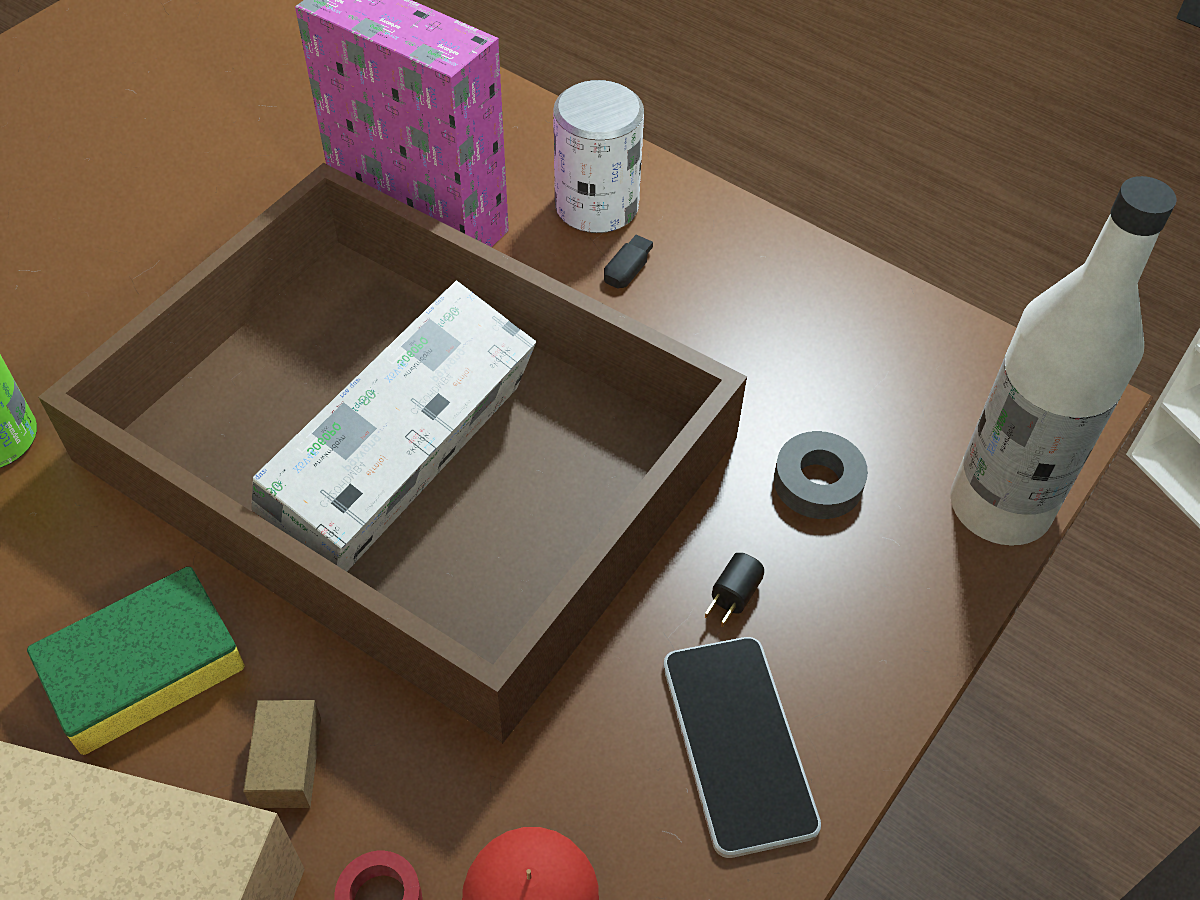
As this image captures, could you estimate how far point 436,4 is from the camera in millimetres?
2725

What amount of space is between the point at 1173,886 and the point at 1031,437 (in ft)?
2.39

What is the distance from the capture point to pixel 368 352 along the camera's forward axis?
3.354 feet

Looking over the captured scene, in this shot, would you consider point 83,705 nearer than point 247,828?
No

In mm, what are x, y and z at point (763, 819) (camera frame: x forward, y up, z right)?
(794, -229, 101)

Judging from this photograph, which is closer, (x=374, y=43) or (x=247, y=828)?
(x=247, y=828)

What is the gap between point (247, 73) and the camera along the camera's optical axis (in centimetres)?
123.5

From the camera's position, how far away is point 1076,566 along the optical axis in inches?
75.33

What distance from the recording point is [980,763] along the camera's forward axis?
172.4cm

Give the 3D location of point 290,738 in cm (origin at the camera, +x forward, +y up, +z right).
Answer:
(79.9, -18.0, -19.3)

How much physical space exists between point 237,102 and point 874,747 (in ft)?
2.71

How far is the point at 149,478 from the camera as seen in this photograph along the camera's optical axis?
878mm

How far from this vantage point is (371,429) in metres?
0.88

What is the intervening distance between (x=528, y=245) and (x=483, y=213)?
0.06m

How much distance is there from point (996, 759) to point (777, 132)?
1.30 metres

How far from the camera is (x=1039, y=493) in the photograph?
87.4 centimetres

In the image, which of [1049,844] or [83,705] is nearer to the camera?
[83,705]
